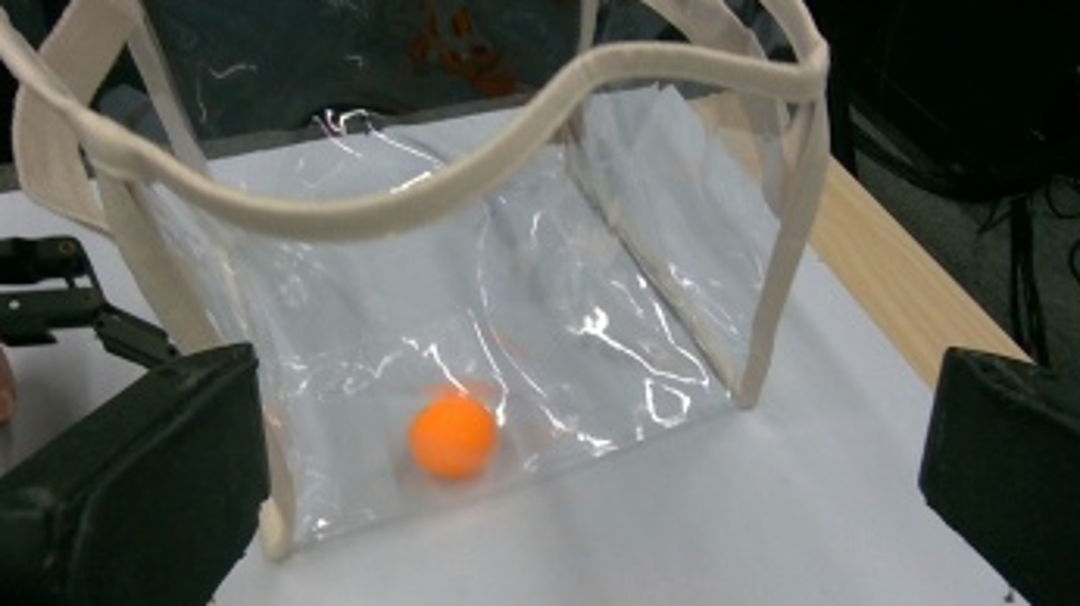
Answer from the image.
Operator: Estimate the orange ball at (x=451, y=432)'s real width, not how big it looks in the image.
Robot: 4.0cm wide.
